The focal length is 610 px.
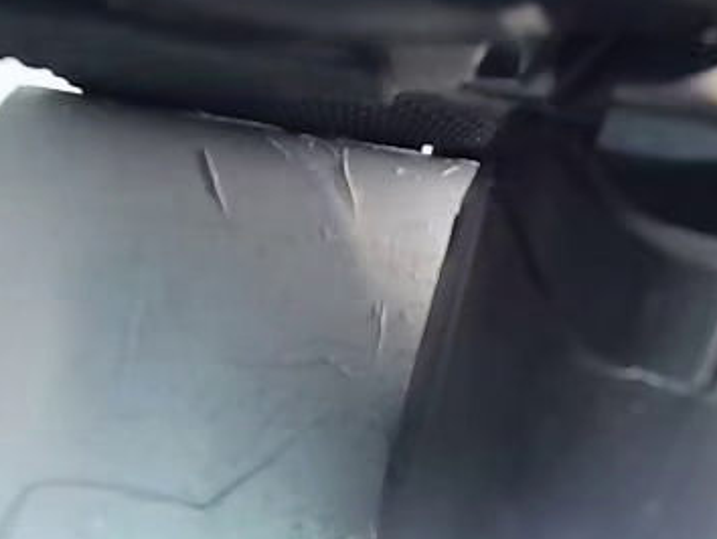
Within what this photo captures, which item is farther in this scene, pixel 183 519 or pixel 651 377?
pixel 183 519

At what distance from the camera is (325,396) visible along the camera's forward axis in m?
0.075

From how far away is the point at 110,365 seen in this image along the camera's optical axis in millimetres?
73

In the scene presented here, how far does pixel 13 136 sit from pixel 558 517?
0.242 ft

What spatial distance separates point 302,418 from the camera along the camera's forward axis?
0.245 ft

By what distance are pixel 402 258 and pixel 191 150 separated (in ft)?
0.097

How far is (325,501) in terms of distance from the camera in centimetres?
7.5

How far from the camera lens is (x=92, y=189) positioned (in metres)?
0.075

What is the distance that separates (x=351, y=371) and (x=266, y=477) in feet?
0.053

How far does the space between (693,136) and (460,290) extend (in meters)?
0.026

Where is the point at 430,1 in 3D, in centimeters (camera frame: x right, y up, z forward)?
(0.6, 2.1, 4.9)

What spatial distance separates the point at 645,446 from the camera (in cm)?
5.3

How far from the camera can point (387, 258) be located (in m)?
0.078

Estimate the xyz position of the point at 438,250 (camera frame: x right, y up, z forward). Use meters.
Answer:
(0.010, 0.003, 0.079)

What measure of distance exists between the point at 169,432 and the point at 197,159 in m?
0.033

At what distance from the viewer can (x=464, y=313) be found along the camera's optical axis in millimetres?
62

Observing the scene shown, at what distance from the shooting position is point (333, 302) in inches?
3.01

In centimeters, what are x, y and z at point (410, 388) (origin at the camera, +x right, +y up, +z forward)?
(0.6, -1.4, 7.4)

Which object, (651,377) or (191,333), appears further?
(191,333)

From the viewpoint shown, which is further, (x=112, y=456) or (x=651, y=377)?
(x=112, y=456)

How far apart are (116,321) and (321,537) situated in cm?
3.6
